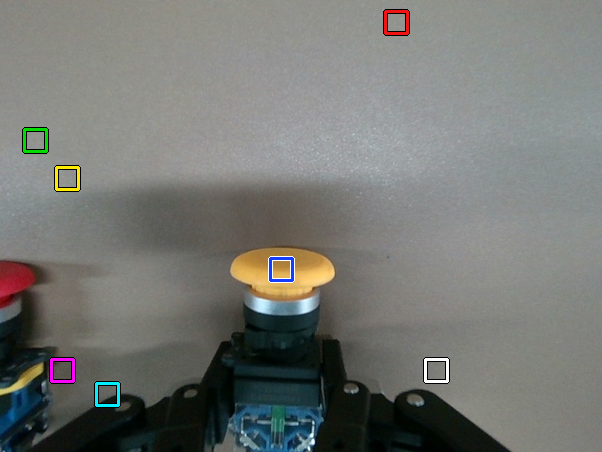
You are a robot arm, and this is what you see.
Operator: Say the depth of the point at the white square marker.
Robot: Around 6.6 in.
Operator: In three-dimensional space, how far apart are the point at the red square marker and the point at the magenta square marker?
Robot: Around 8.2 in.
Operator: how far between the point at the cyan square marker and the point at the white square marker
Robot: Around 6.0 in.
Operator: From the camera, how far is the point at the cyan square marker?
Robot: Around 6.4 in.
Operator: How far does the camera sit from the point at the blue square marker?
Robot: Around 5.5 in.
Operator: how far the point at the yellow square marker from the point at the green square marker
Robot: Around 0.8 in.
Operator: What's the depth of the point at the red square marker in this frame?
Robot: Around 5.9 in.
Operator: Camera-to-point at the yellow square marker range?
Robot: Around 6.0 in.
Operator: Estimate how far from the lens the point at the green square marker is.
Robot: Around 5.9 in.
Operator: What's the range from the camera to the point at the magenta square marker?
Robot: Around 6.4 in.
